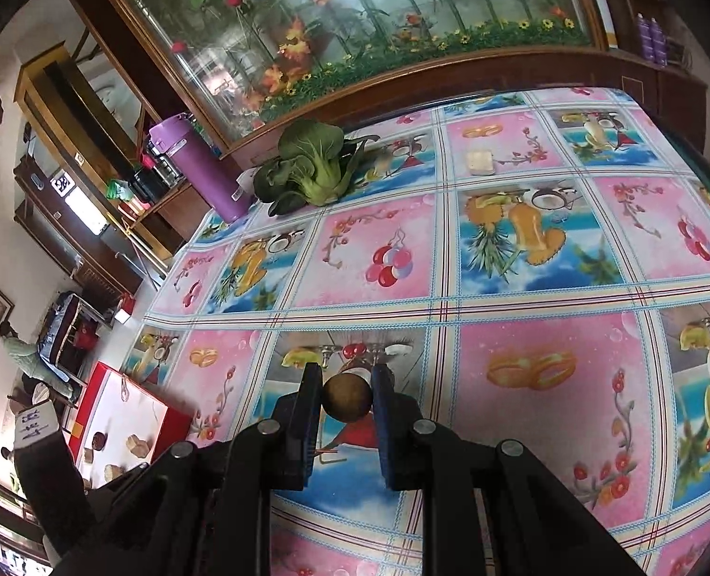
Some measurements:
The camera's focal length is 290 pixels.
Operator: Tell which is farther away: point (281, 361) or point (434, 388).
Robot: Point (281, 361)
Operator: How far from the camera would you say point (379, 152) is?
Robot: 14.6 inches
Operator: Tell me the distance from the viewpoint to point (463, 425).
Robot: 5.4 inches
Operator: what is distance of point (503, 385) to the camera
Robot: 5.5 inches
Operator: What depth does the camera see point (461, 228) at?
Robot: 8.9 inches
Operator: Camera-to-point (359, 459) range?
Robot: 5.8 inches
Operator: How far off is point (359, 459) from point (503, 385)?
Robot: 3.6 inches
